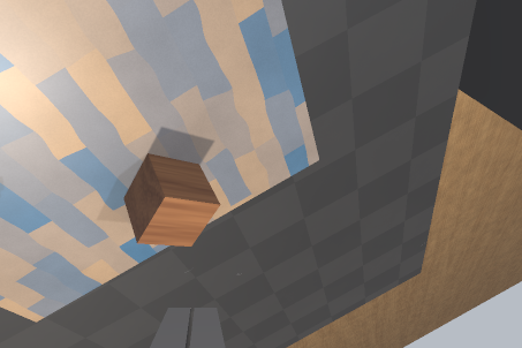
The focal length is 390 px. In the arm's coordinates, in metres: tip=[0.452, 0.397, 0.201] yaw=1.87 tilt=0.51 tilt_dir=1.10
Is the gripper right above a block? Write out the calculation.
Block: pixel (169, 202)
Where the gripper would land: (113, 95)
Offset right in the picture: about 0.012 m
Offset up in the picture: about -0.046 m
Picture right, in the arm's axes = (cos(yaw), sin(yaw)) = (cos(1.87), sin(1.87)) = (-0.295, 0.956)
Picture up, in the arm's axes = (-sin(yaw), cos(yaw)) = (-0.956, -0.295)
Move = offset right * picture right + offset up * picture up = 0.012 * (-0.295, 0.956) + (-0.046) * (-0.956, -0.295) = (0.040, 0.025) m
Target = tip + move = (0.452, 0.397) + (0.040, 0.025) = (0.492, 0.422) m
Distance to move = sqrt(0.040^2 + 0.025^2) = 0.047 m
Lined up (within 0.02 m)? 0.047 >= 0.02, so no
